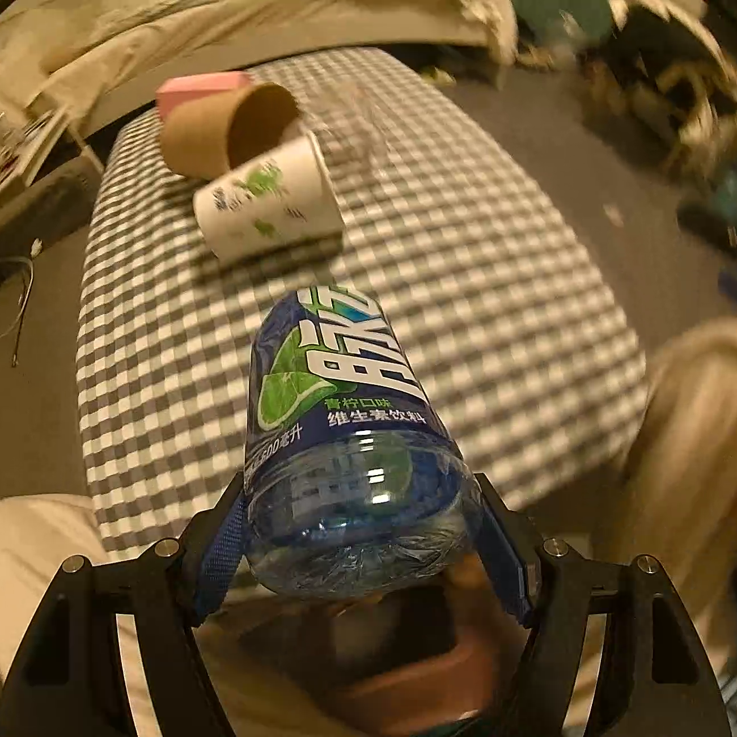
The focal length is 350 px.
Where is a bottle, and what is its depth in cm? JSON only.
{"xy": [361, 495], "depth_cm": 7.9}
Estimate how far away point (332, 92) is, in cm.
28.0
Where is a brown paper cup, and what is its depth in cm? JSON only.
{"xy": [207, 136], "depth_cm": 17.1}
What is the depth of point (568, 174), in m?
0.913
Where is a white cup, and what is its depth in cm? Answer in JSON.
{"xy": [276, 200], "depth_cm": 16.7}
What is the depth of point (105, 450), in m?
0.181
